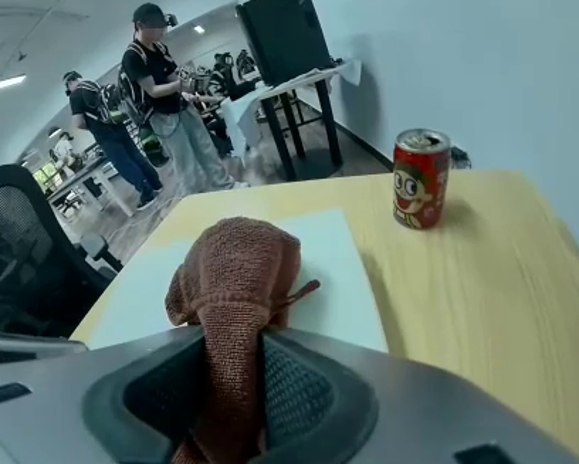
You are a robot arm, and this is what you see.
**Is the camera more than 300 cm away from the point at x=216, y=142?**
no

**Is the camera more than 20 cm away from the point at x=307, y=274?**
no

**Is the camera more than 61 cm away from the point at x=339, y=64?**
yes

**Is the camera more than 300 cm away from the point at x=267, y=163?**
no

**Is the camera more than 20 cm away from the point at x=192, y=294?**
no

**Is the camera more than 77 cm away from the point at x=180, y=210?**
no

